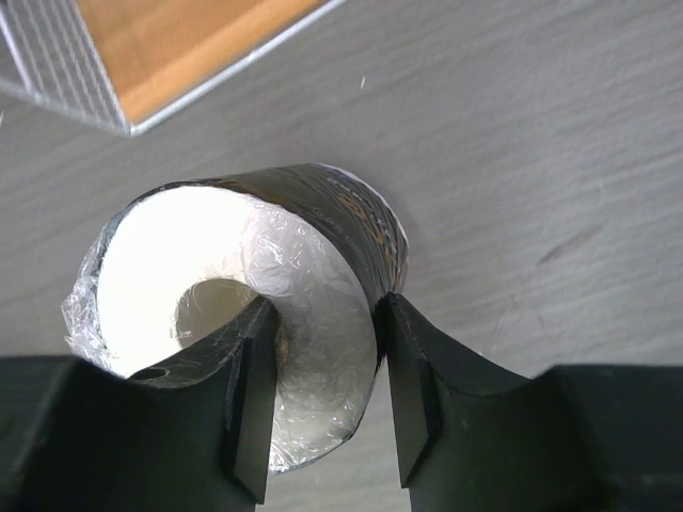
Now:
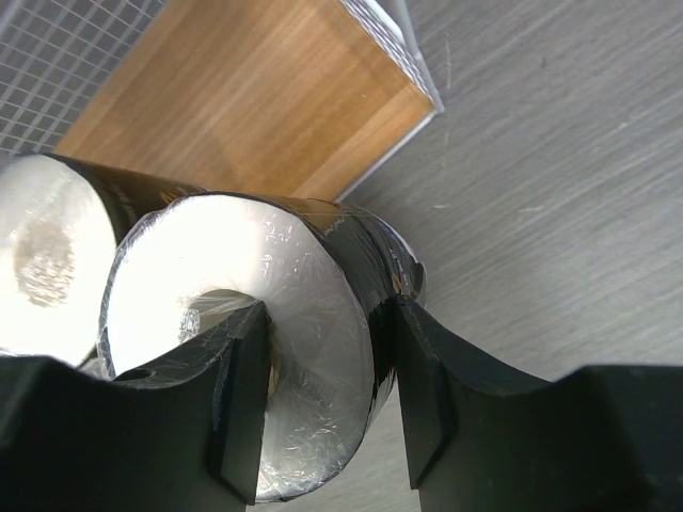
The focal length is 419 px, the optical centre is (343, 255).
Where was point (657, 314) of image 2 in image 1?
[653, 106]
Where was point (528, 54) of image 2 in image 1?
out of view
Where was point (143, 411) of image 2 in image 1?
on the gripper
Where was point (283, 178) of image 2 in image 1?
out of view
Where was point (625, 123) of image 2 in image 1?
out of view
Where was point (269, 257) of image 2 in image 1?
moved
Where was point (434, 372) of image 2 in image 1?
on the gripper
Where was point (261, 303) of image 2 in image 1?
moved
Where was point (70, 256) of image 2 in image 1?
out of view
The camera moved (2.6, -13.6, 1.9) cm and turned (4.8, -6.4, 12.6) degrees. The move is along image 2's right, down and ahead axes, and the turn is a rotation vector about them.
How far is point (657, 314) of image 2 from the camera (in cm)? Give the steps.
Match in image 1: (653, 106)
Lens distortion: small
Corrected for the turn = (653, 106) rotated by (-4.8, 6.4, -12.6) degrees = (679, 61)
Disparity in y = 61 − 314 = -253 px
Pixels from centre = 61 − 255 = -194 px
Depth = (focal length × move down − pixels from centre × move ahead) / disparity = (419 × (-13.6) − (-194) × 1.9) / (-253) = (-5698.4 − (-368.6)) / (-253) = -5329.8 / (-253) = 21.1 cm
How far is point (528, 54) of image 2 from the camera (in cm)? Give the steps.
Match in image 1: out of view, so can't triangulate
Depth by eye ≈ 22.6 cm
